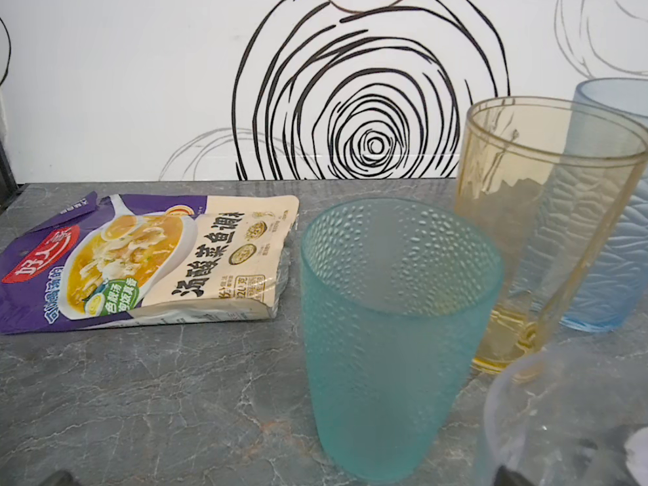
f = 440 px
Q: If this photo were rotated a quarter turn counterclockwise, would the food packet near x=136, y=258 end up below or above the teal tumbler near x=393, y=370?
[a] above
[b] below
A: [b]
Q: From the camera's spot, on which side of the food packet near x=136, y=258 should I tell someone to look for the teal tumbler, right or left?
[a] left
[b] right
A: [b]
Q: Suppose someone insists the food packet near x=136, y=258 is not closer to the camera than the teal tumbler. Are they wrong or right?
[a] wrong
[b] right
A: [b]
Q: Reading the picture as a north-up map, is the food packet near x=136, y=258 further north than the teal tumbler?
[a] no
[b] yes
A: [b]
